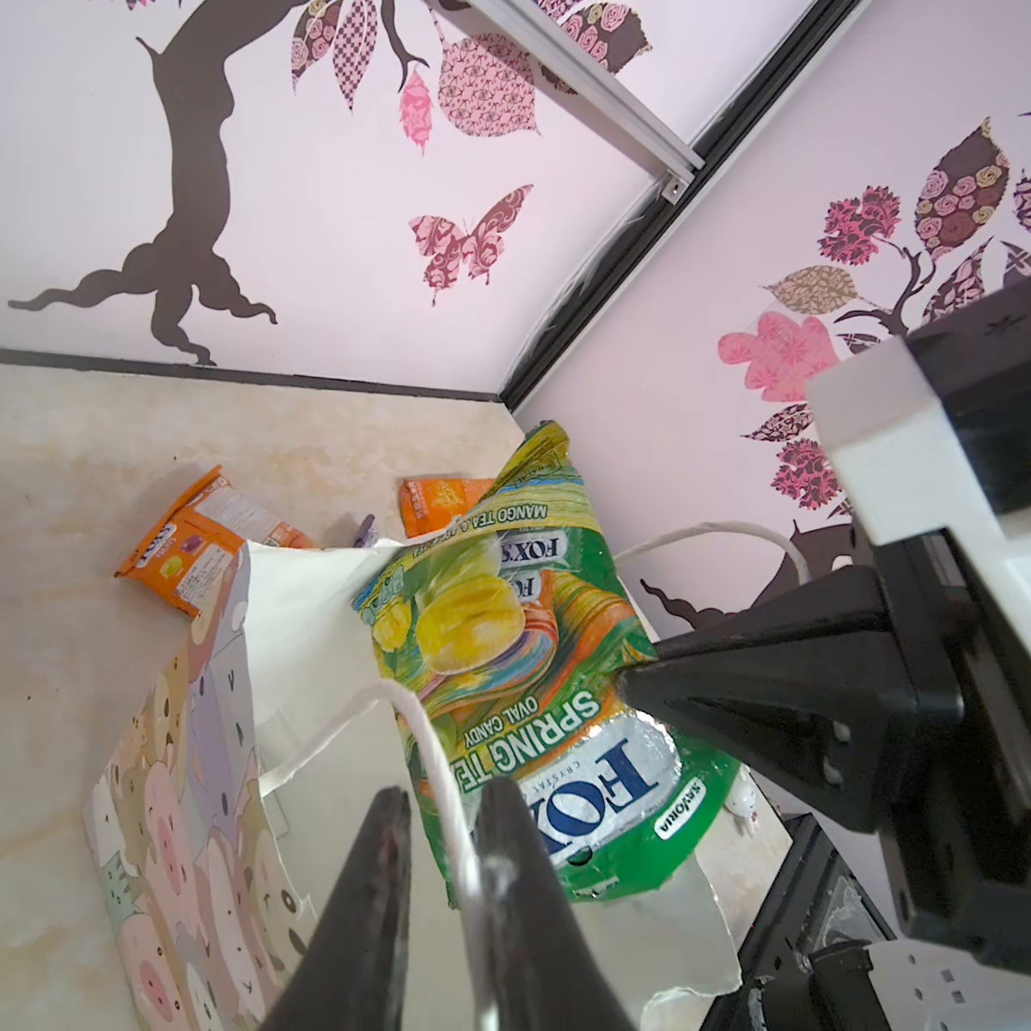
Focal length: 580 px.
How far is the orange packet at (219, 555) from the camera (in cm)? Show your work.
True span ≈ 10.7 cm
Edges: (175, 606), (261, 507)
Span in the image = √((261 - 175)² + (606 - 507)²) = 131 px
Depth = focal length · true span / span in the image = 580 · 10.7 / 131 = 47.4 cm
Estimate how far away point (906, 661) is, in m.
0.148
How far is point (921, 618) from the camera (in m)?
0.154
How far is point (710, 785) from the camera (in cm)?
20.8
